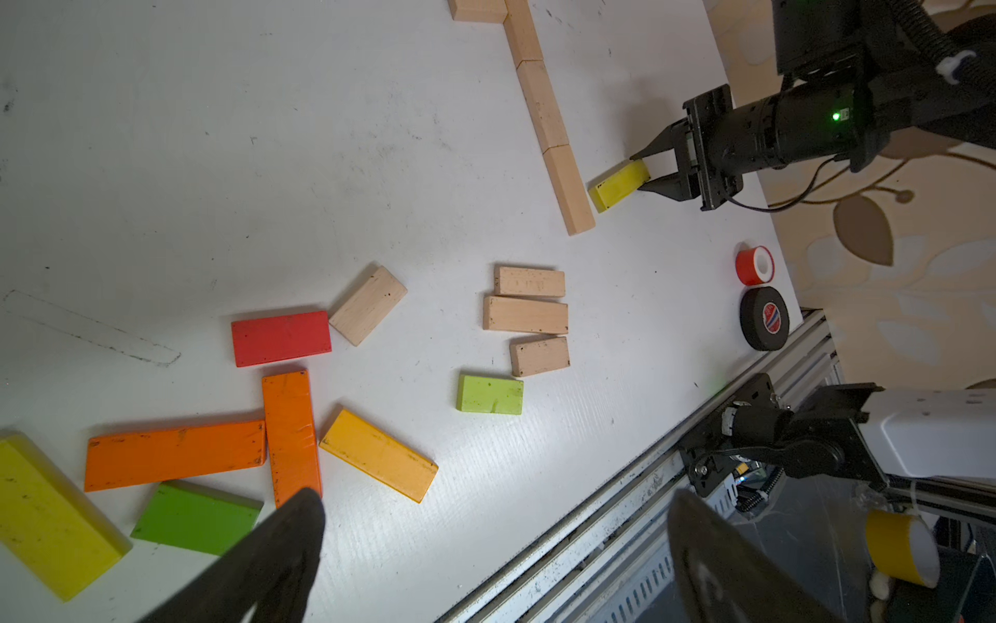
the yellow plank at 354,439 long side: 8.7 cm
camera range to the green block at 195,517: 21.9 cm
